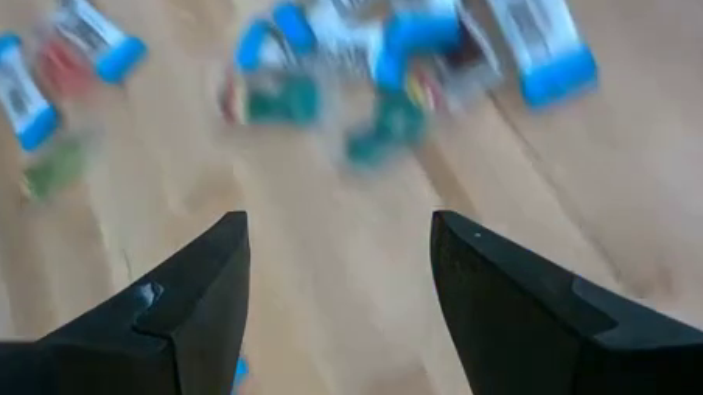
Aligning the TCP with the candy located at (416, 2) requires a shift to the right.
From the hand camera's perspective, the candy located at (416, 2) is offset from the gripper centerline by 37 mm up.
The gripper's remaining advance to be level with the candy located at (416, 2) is 161 mm.
